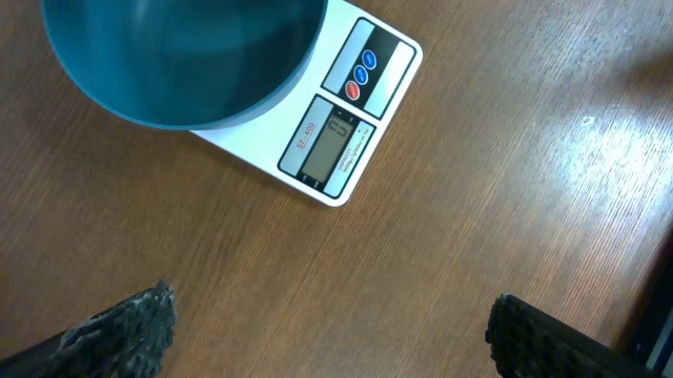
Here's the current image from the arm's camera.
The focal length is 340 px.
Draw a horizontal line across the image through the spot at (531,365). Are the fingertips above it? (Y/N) Y.
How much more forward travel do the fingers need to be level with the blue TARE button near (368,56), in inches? That'd be 8.9 in.
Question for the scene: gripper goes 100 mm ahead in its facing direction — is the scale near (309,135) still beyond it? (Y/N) Y
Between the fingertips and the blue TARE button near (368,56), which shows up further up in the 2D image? The blue TARE button near (368,56) is further up in the 2D image.
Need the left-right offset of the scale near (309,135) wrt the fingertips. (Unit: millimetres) It's 22 mm left.
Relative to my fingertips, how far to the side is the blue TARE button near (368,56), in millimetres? Best guess: 25 mm right.
